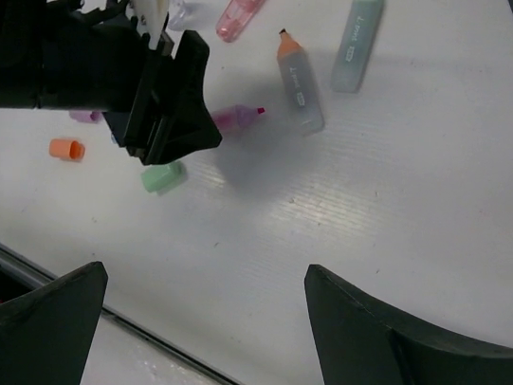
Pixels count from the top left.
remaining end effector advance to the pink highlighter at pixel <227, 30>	305 mm.
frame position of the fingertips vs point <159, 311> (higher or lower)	Higher.
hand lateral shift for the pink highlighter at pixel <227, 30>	Right 13 mm.
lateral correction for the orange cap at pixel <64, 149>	Left.
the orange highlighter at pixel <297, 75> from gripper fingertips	246 mm.
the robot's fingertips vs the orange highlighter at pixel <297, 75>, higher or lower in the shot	Lower.
